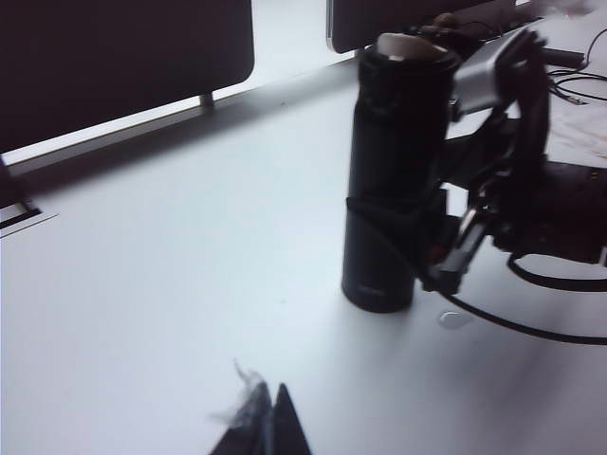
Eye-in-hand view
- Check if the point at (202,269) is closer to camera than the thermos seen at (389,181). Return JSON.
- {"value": false}
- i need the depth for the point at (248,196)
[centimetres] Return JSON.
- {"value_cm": 50.4}
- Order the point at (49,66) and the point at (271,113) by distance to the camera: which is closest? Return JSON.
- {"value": "point at (49,66)"}
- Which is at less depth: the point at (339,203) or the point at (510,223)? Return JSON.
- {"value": "point at (510,223)"}
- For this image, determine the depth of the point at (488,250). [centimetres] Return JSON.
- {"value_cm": 42.7}
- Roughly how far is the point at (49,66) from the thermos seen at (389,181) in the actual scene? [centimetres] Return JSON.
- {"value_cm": 46.6}
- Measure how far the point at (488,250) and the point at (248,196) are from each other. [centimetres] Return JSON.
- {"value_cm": 26.7}
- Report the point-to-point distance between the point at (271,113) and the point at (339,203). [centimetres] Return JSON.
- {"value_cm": 28.3}
